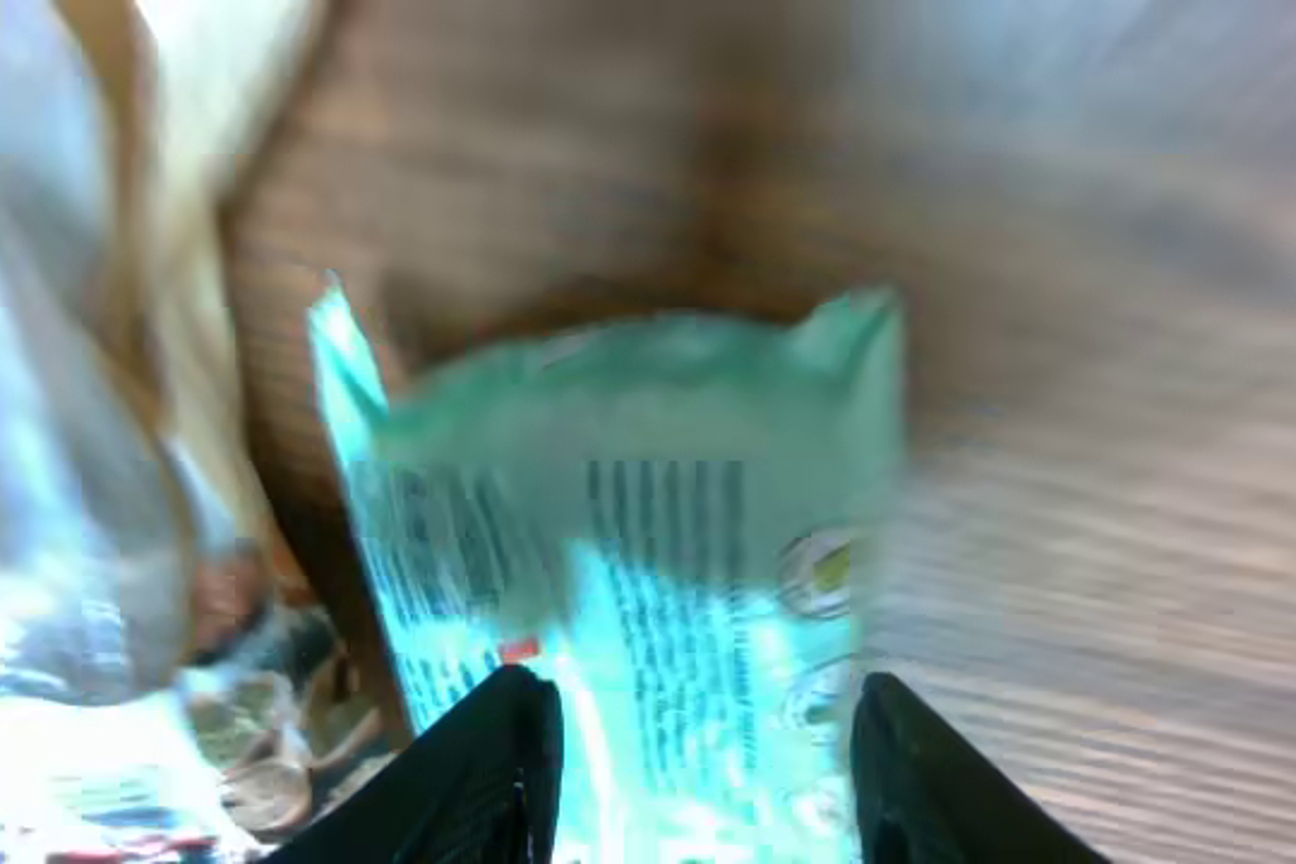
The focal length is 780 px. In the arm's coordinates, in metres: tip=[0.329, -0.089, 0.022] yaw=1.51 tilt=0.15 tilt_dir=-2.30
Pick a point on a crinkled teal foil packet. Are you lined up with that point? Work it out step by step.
Crinkled teal foil packet: pixel (627, 481)
Going straight down, the gripper lands at: (700, 663)
Offset right in the image ≈ -0.009 m
Offset up in the image ≈ 0.026 m
Image right, in the arm's axes = (cos(yaw), sin(yaw)) = (cos(1.51), sin(1.51)) = (0.061, 0.998)
Image up, in the arm's axes = (-sin(yaw), cos(yaw)) = (-0.998, 0.061)
Move = offset right × image right + offset up × image up = -0.009 × (0.061, 0.998) + 0.026 × (-0.998, 0.061) = (-0.026, -0.007) m
New position = tip + move = (0.329, -0.089) + (-0.026, -0.007) = (0.303, -0.096) m
Distance to move = √((-0.026)² + (-0.007)²) = 0.027 m
Lined up (within 0.02 m)? 0.027 ≥ 0.02, so no
